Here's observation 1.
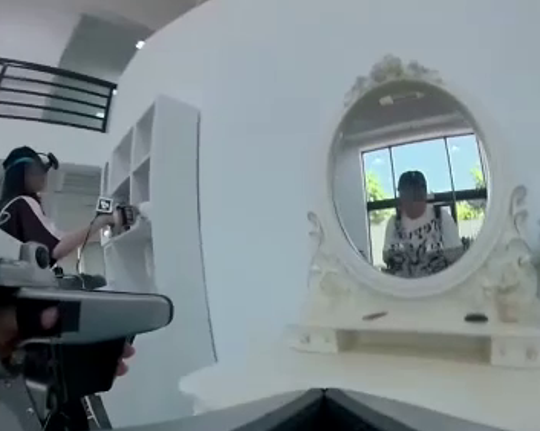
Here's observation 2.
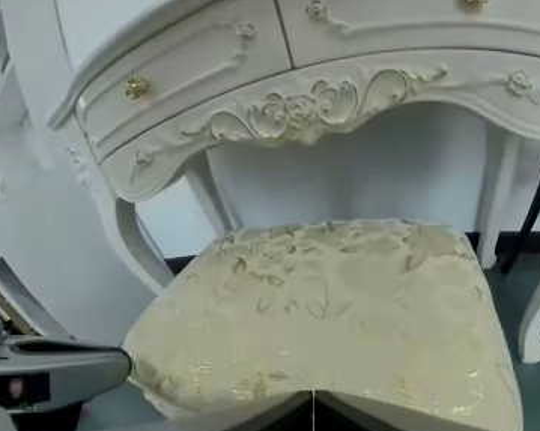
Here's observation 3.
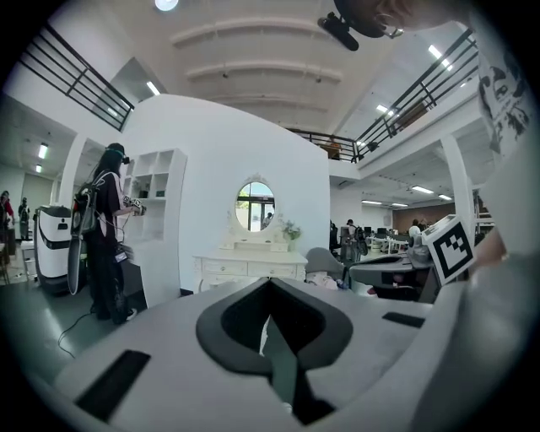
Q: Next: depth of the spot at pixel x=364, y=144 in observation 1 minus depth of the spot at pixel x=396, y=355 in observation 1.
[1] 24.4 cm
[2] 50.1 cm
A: 1
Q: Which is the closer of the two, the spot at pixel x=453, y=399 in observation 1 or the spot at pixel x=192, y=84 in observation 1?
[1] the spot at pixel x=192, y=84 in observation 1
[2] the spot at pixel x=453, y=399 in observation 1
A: 2
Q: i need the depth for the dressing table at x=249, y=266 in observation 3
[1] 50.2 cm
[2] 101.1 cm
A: 2
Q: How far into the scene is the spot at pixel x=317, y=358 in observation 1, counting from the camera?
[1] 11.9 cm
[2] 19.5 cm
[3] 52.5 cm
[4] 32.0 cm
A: 3
